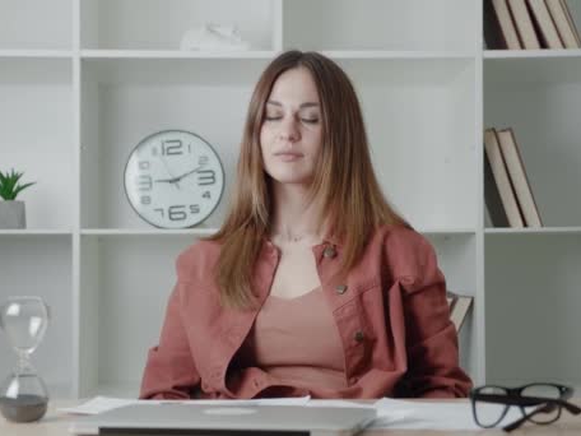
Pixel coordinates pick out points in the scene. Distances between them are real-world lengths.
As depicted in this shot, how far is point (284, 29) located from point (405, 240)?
46.8 inches

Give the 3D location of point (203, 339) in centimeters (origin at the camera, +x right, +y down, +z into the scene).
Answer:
(-16, 22, 177)

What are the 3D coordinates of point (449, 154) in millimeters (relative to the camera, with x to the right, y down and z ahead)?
(476, -189, 2899)

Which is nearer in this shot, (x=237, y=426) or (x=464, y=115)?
(x=237, y=426)

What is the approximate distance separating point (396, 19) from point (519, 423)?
200 centimetres

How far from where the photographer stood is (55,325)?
2.92 metres

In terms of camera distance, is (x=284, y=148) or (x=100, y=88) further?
(x=100, y=88)

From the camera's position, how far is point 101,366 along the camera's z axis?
114 inches

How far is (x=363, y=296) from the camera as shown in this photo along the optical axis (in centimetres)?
179

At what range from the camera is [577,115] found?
2.96 metres

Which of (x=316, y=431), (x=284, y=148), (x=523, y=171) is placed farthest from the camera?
(x=523, y=171)

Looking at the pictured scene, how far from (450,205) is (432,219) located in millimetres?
75

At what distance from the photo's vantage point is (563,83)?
295 centimetres

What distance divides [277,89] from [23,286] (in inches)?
51.9

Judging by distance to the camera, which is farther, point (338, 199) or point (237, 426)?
point (338, 199)

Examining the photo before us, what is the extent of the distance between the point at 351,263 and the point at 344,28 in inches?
51.0

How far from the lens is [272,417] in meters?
1.06

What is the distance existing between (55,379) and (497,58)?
158 cm

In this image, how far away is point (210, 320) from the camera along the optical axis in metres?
1.79

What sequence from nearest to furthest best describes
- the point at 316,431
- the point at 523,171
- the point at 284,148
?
1. the point at 316,431
2. the point at 284,148
3. the point at 523,171

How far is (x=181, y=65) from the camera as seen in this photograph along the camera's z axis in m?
2.63

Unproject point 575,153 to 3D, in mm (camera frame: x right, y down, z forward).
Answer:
(869, -196, 2953)

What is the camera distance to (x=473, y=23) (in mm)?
2593
